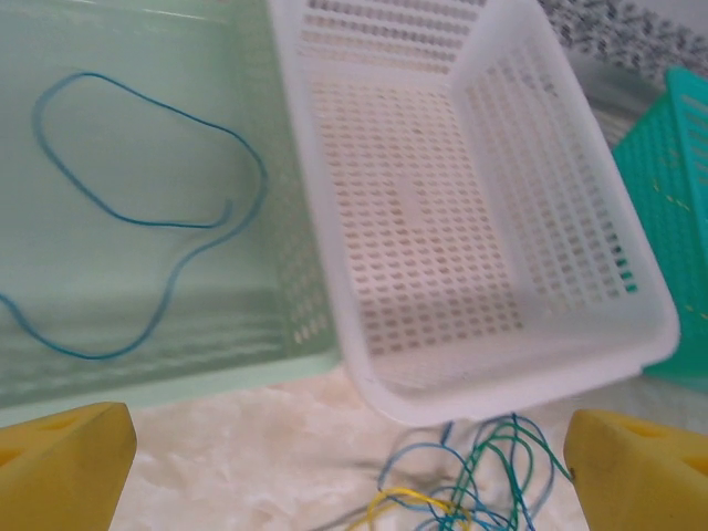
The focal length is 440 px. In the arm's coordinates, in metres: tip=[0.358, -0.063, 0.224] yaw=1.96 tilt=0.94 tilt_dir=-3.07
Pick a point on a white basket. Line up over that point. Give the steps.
White basket: pixel (495, 281)
Spot straight below the gripper: (218, 449)
Offset right in the picture ≈ 0.222 m
Offset up in the picture ≈ 0.143 m
Picture right, in the arm's axes = (cos(yaw), sin(yaw)) = (cos(1.96), sin(1.96)) = (-0.379, 0.925)
Picture up, in the arm's axes = (-sin(yaw), cos(yaw)) = (-0.925, -0.379)
Move = offset right × picture right + offset up × picture up = 0.222 × (-0.379, 0.925) + 0.143 × (-0.925, -0.379) = (-0.216, 0.151) m
Goal = tip + move = (0.358, -0.063) + (-0.216, 0.151) = (0.142, 0.088) m
Distance to move = √((-0.216)² + 0.151²) = 0.264 m
Lined up before moving (within 0.02 m)? 0.264 ≥ 0.02, so no
